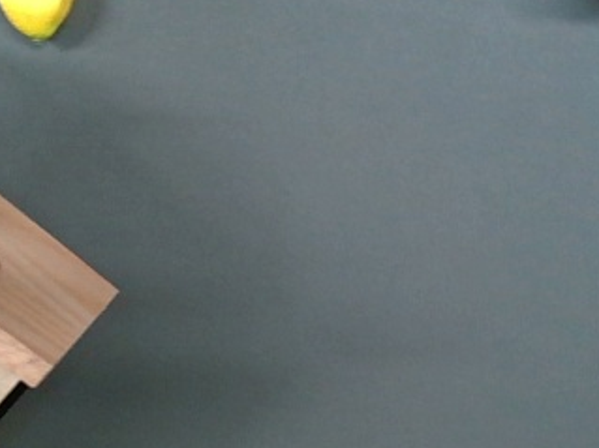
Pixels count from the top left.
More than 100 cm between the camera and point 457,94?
no
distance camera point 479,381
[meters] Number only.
0.668
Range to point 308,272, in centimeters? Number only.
64.3
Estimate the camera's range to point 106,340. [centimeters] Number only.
65.4
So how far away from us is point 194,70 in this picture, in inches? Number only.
23.8
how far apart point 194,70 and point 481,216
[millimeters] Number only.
275
